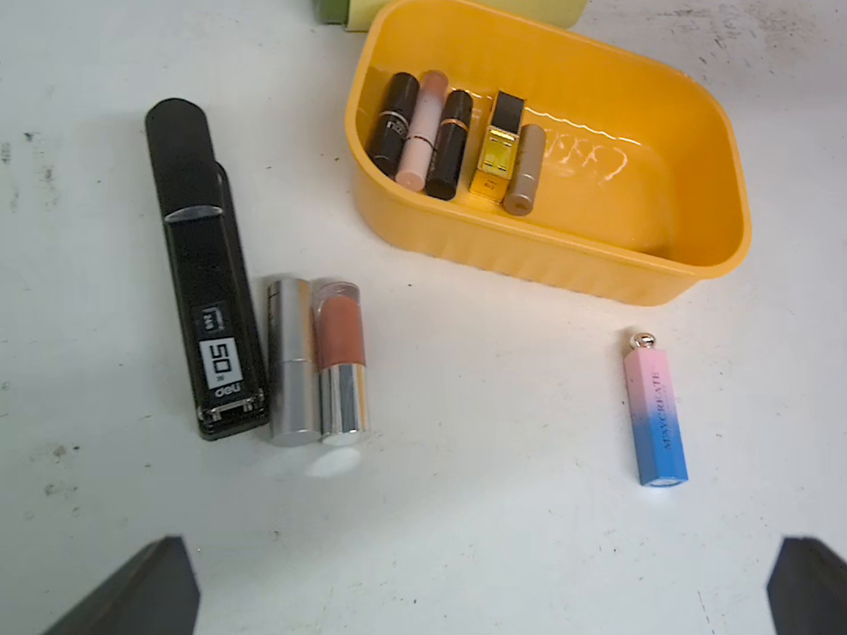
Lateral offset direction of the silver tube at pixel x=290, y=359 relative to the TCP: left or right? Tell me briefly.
Easy: left.

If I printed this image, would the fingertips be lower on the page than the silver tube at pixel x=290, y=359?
Yes.

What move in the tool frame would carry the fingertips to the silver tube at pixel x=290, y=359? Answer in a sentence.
The fingertips will meet the silver tube at pixel x=290, y=359 after a gripper-frame move of 10.1 cm to the left, 8.3 cm down and 16.0 cm forward.

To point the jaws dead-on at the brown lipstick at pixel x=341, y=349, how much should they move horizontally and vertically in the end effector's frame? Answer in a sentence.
Move 7.9 cm to the left and 8.6 cm down.

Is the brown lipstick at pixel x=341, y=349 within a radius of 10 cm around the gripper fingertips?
no

